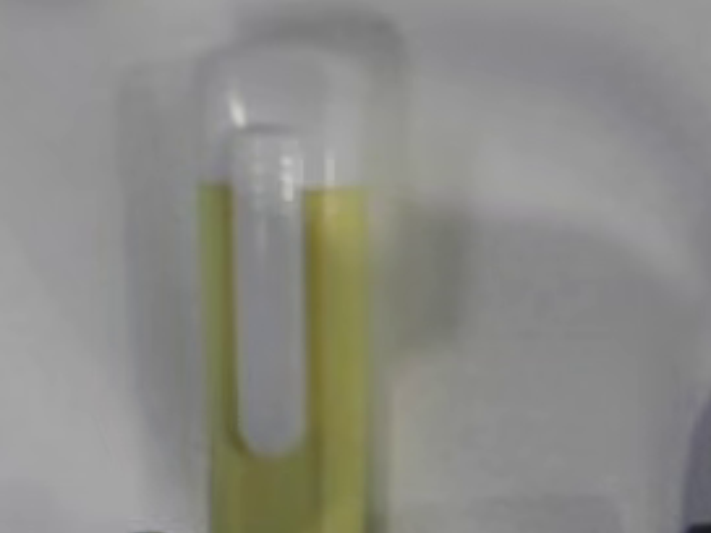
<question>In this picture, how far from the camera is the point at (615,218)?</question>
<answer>Approx. 11.9 cm</answer>
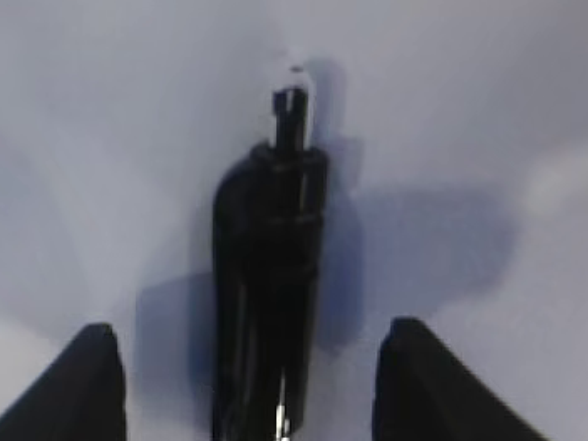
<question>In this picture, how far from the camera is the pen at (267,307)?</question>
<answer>Approx. 11.9 cm</answer>
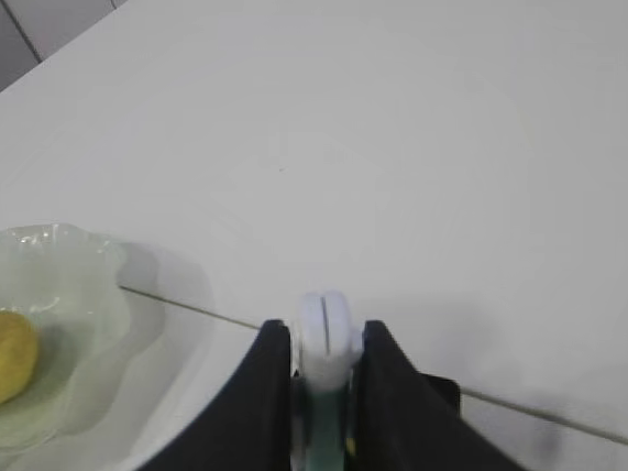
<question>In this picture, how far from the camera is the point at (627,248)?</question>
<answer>Approx. 38.3 cm</answer>
